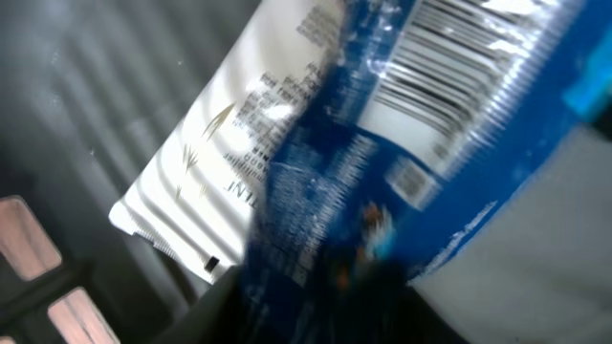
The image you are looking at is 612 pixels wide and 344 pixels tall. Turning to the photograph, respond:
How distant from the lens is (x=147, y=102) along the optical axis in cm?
11.4

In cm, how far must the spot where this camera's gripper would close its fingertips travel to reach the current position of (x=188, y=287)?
5.2

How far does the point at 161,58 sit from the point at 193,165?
0.042m

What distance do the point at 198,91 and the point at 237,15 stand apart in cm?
3.0

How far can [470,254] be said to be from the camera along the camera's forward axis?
0.374 feet

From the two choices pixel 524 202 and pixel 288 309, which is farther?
pixel 524 202

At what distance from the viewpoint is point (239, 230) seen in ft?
0.347

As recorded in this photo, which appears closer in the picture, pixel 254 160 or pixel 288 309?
pixel 288 309

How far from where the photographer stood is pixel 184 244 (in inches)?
4.43

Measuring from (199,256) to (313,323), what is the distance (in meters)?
0.054

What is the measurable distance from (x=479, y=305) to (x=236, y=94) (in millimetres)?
117

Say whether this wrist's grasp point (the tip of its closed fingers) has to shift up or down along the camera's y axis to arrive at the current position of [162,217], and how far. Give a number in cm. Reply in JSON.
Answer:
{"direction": "up", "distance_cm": 1.8}

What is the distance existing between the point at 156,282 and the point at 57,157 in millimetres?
59

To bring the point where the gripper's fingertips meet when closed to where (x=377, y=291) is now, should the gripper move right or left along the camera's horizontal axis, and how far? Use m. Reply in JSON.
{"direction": "right", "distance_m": 0.019}

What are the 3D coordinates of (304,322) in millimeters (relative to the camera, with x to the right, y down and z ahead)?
(-1, 38, 78)

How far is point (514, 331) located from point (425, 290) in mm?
38

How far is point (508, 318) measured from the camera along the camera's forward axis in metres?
0.117

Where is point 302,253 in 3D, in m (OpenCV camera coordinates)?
(-0.001, 0.021, 0.081)

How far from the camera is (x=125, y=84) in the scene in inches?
4.46

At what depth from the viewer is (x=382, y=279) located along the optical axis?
3.13 inches

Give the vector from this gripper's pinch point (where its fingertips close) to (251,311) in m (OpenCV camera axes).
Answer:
(-0.013, 0.001, -0.018)

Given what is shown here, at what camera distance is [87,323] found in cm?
10.1

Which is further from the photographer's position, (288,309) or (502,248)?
(502,248)

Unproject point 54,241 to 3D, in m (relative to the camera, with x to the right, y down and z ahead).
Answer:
(-0.085, 0.023, 0.103)

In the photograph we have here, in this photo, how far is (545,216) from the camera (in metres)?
0.111
